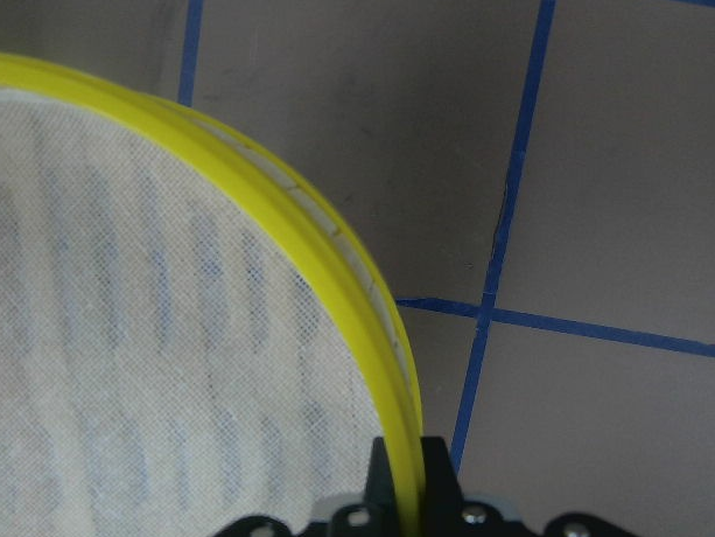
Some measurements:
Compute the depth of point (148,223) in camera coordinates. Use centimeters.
15.1 centimeters
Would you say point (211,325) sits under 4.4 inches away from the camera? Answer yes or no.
no
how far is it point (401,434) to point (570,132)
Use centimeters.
31.8 centimeters
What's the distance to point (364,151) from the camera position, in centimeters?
38.2 centimeters
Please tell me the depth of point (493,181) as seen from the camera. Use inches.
15.0 inches
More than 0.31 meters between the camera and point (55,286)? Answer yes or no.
no
